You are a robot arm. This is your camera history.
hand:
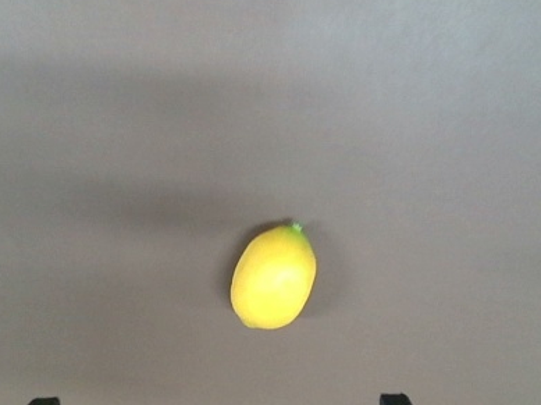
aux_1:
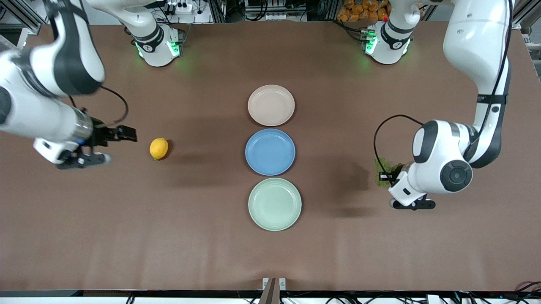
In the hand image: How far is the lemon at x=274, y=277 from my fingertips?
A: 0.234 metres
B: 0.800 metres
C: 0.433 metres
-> A
